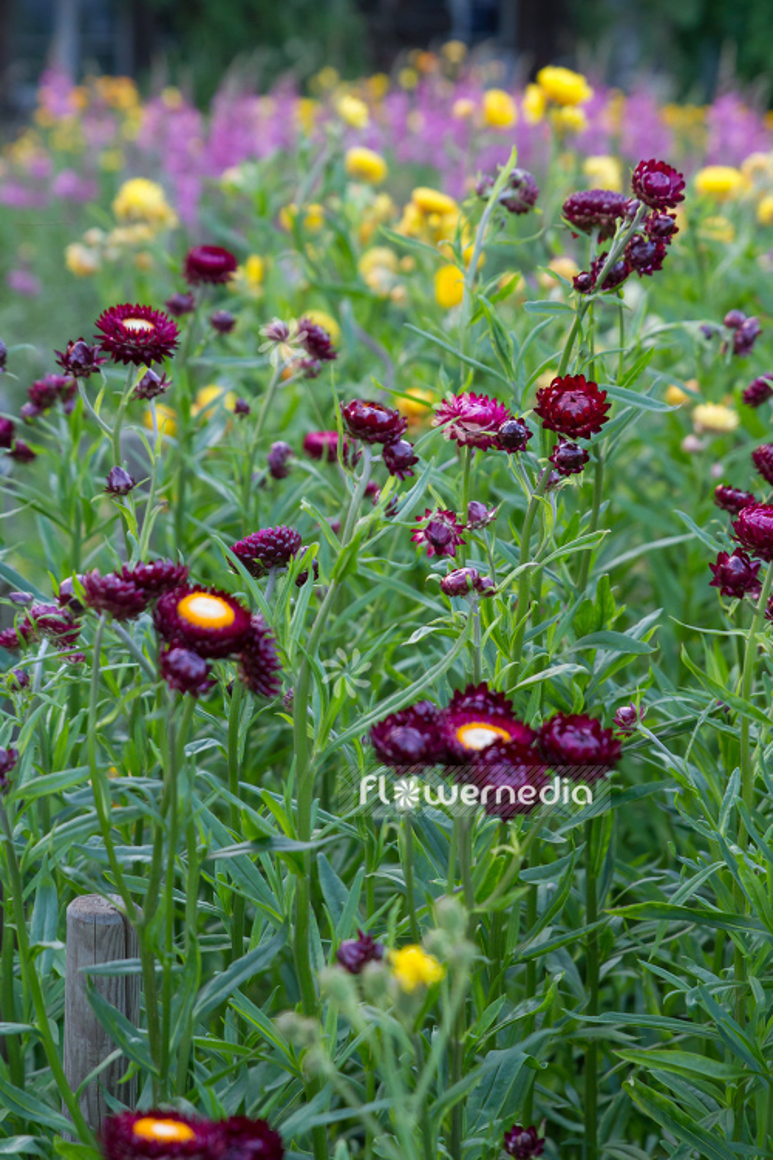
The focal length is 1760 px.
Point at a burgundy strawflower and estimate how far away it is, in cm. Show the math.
Position in the image: (203, 620)
Edge pixels: (155, 608), (248, 633)
Size in pixels = √((248 − 155)² + (633 − 608)²) = 96 px
Physical size ≈ 4.9 cm
Distance from the camera = focal length × physical size / size in pixels = 1760 × 4.9 / 96 = 89.8 cm
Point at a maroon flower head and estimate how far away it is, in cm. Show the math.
Position in the image: (136, 334)
Edge pixels: (96, 327), (177, 342)
Size in pixels = √((177 − 96)² + (342 − 327)²) = 82 px
Physical size ≈ 5.1 cm
Distance from the camera = focal length × physical size / size in pixels = 1760 × 5.1 / 82 = 109.5 cm
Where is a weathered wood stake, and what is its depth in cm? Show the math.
Position in the image: (81, 1018)
Edge pixels: (96, 894), (96, 1129)
Size in pixels = 1129 − 894 = 235 px
Physical size ≈ 14.1 cm
Distance from the camera = focal length × physical size / size in pixels = 1760 × 14.1 / 235 = 105.6 cm
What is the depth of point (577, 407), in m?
1.029
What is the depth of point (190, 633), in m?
0.890
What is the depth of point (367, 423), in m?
1.030
